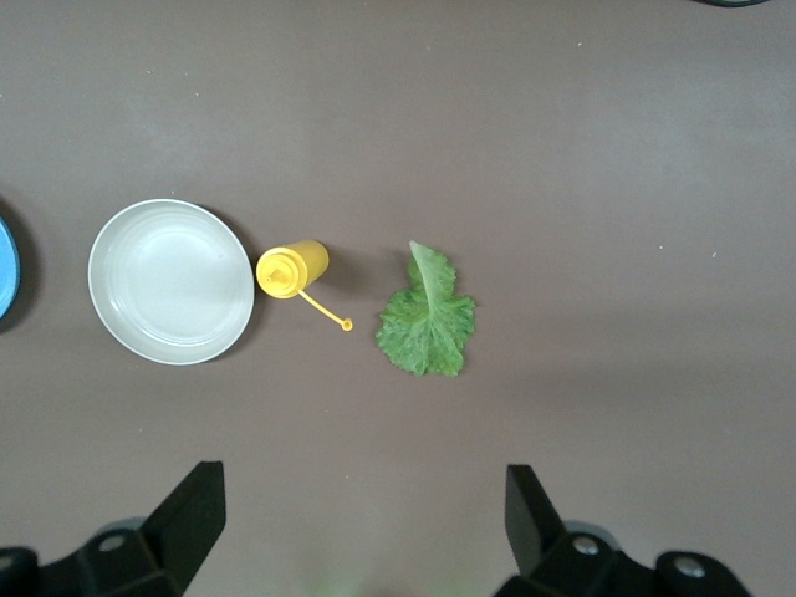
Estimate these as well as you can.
**Question:** To approach the yellow squeeze bottle seen at (289, 268) from the side facing the leaf, do I come in from the left or right, in the camera view?
**Answer:** right

**Question:** In this frame rotated by 180 degrees, is the yellow squeeze bottle seen at (289, 268) to the left or right of the leaf?
**Answer:** right

